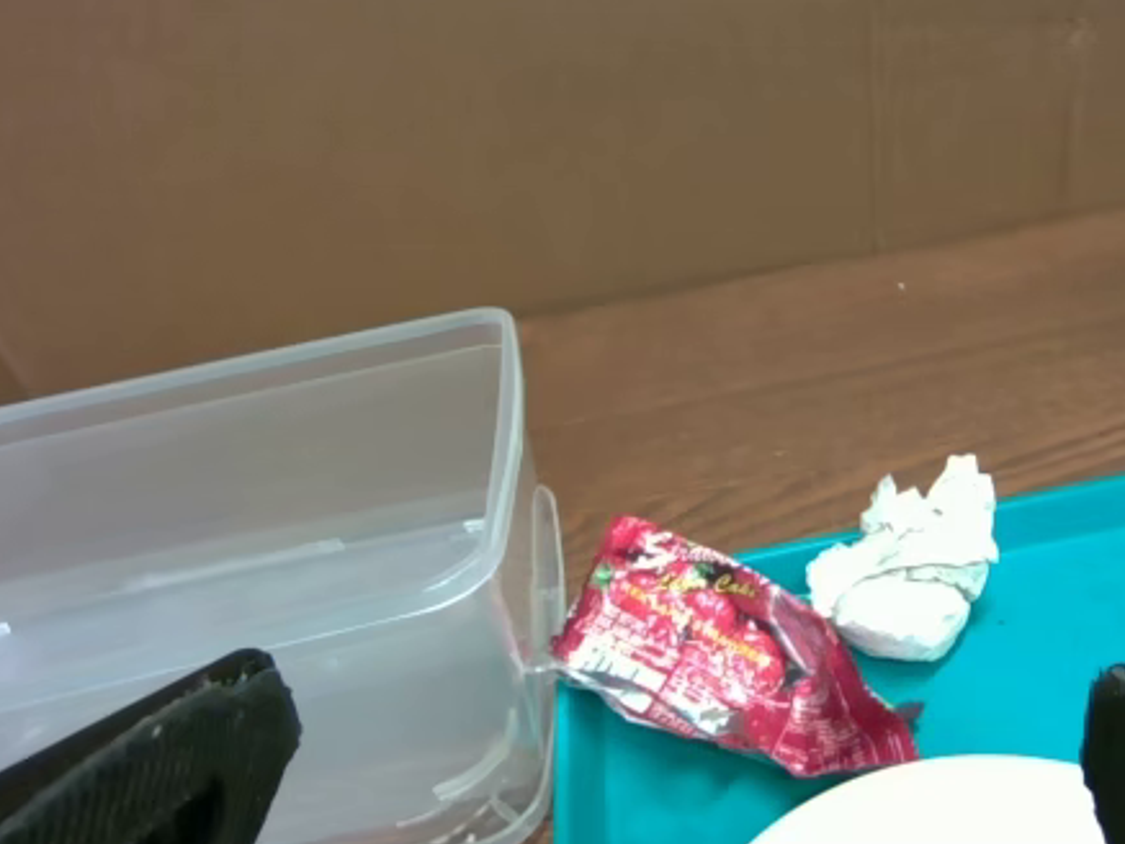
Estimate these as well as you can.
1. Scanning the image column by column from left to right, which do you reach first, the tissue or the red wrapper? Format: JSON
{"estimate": "the red wrapper"}
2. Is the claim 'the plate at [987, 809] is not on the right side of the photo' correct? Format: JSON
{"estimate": "no"}
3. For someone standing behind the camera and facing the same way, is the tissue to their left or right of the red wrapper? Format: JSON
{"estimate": "right"}
